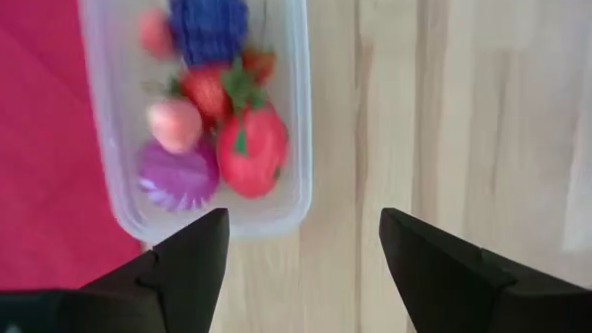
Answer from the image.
To grasp the larger red fruit seen at x=251, y=147, the jaws have to slide left.
Aligning the TCP with the pale pink ball seen at x=174, y=120 requires a shift to the left.
In image space, the end effector points at the pale pink ball seen at x=174, y=120 after moving up.
Ignoring sideways offset, the pale pink ball seen at x=174, y=120 is ahead of the fingertips along the gripper's pointing direction by eight centimetres.
